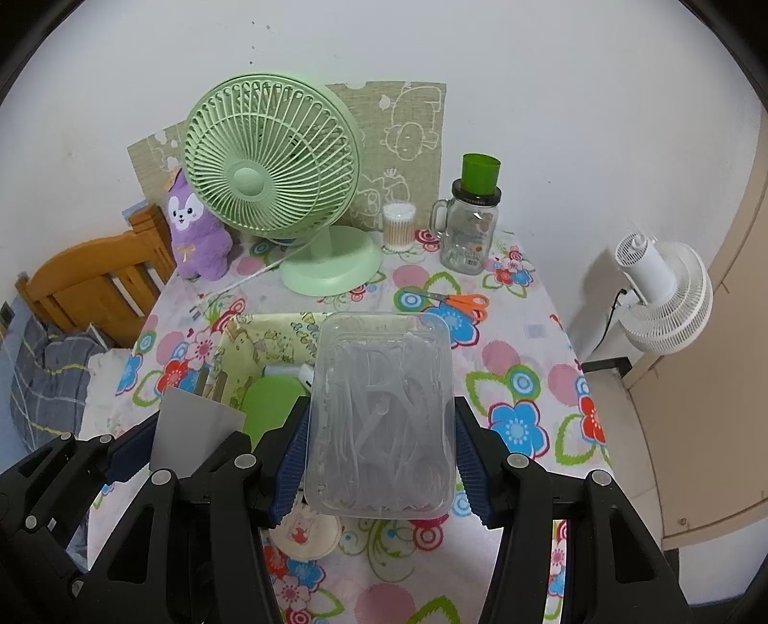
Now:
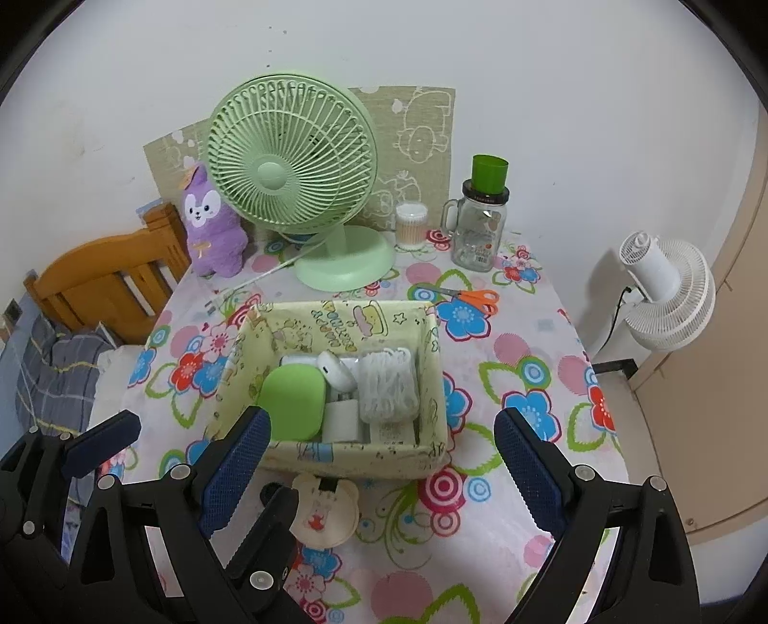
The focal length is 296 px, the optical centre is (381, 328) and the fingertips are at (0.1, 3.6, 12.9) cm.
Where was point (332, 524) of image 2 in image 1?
[315, 537]
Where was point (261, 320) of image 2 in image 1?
[241, 332]
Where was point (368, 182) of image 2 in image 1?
[350, 185]
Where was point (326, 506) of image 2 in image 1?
[309, 519]
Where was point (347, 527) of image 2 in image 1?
[330, 540]
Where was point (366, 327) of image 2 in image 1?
[348, 338]
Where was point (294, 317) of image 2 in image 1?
[274, 328]
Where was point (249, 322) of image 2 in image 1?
[228, 335]
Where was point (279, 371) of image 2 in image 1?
[261, 382]
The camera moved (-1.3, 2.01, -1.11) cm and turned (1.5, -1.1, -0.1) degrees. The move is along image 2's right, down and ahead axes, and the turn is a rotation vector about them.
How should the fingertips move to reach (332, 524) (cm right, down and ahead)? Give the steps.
Same point in image 1: (315, 537)
Lens distortion: too large to triangulate
Depth ≈ 23.6 cm
Right of the camera ≈ -4.7 cm
Down from the camera ≈ 18.8 cm
Offset = (right, down, depth) − fingertips = (-4.7, 18.8, 23.6) − (0.1, 3.6, 12.9) = (-4.8, 15.2, 10.7) cm
Between the fingers? no
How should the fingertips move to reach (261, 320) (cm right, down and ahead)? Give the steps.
Same point in image 1: (241, 332)
Lens distortion: too large to triangulate
Depth ≈ 30.7 cm
Right of the camera ≈ -13.3 cm
Down from the camera ≈ -0.9 cm
Offset = (right, down, depth) − fingertips = (-13.3, -0.9, 30.7) − (0.1, 3.6, 12.9) = (-13.4, -4.5, 17.8) cm
Between the fingers? no
